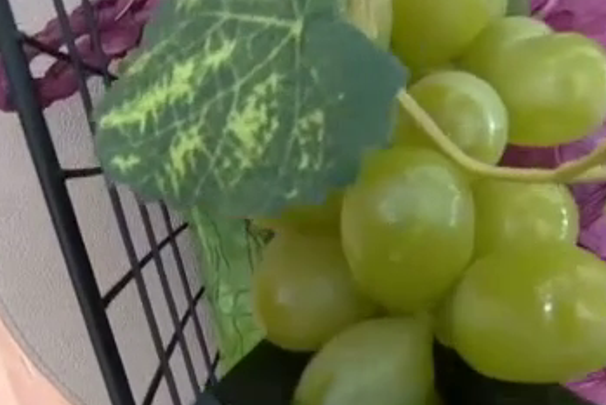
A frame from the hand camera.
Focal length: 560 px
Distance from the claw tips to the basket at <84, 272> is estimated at 6.2 cm.
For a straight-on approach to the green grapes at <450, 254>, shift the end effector 0.9 cm right and 2.8 cm up.
